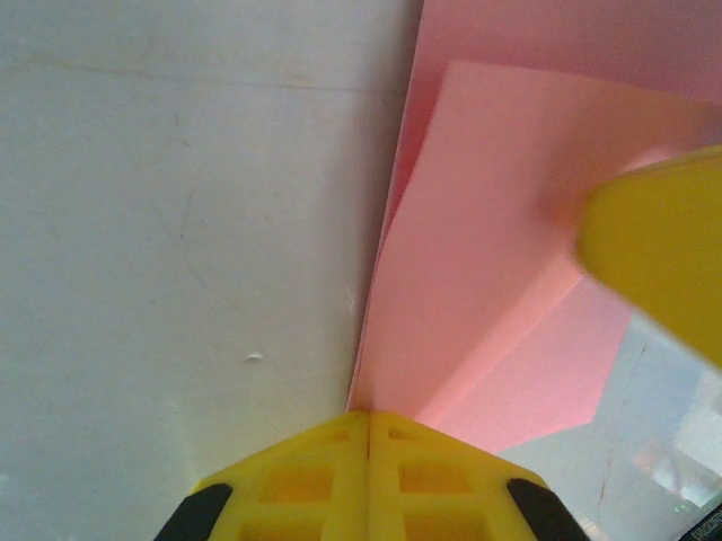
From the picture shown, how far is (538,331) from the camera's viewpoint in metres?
0.112

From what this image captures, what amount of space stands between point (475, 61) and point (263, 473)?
0.073m

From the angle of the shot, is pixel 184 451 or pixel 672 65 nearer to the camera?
pixel 184 451

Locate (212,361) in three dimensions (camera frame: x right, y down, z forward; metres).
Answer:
(-0.023, 0.014, 0.070)

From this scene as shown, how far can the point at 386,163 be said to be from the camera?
7.2 cm

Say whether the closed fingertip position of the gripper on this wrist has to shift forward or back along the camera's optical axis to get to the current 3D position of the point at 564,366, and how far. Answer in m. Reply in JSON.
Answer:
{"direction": "forward", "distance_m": 0.033}

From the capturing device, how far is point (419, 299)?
0.086 metres

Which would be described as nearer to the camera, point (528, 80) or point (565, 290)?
point (528, 80)

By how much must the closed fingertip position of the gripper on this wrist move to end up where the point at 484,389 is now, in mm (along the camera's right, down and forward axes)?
(29, -5, 17)

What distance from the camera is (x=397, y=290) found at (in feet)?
0.270

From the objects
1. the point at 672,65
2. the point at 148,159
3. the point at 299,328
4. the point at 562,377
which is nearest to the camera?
the point at 148,159

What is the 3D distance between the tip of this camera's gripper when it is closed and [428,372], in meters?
0.018

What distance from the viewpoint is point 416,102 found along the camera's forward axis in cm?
7.0

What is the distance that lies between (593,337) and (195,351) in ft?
0.369

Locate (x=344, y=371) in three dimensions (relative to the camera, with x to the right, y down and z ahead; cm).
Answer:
(-0.3, 1.9, 8.5)

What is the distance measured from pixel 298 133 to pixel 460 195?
1.30 inches

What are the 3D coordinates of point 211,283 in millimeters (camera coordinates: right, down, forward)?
(-22, 2, 65)

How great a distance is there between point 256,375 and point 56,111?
0.047 meters

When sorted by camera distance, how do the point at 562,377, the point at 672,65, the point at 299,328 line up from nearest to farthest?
the point at 299,328
the point at 672,65
the point at 562,377

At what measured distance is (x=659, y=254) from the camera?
0.063 m

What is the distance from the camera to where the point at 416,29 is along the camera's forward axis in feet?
0.215

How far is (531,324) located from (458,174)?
5.0cm

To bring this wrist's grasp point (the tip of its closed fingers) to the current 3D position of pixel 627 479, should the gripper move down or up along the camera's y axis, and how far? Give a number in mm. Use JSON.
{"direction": "down", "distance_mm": 61}

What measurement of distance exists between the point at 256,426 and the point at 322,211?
0.133ft

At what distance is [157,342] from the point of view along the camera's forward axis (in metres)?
0.064

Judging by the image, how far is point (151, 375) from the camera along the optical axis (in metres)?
0.065

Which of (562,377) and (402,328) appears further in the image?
(562,377)
